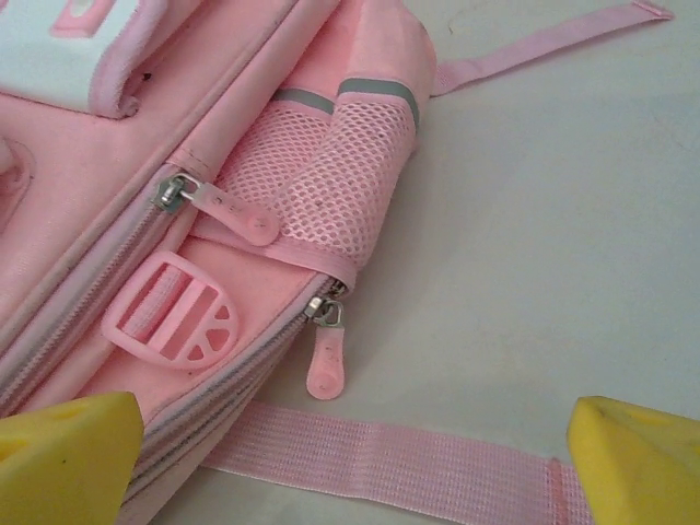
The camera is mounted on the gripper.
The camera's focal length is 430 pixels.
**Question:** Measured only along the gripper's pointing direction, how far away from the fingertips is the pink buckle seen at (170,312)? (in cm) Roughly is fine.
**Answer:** Looks like 4 cm.

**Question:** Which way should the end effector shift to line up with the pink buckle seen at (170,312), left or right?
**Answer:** The pink buckle seen at (170,312)? left.

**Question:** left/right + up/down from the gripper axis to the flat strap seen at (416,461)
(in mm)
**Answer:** You'd move 21 mm to the right and 51 mm down.

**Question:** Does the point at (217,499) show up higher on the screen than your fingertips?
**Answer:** No.

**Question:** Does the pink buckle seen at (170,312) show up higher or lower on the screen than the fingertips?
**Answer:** In the photo, the pink buckle seen at (170,312) appears higher than the fingertips.

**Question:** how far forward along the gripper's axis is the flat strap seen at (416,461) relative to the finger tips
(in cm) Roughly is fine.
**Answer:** About 3 cm, forward only.

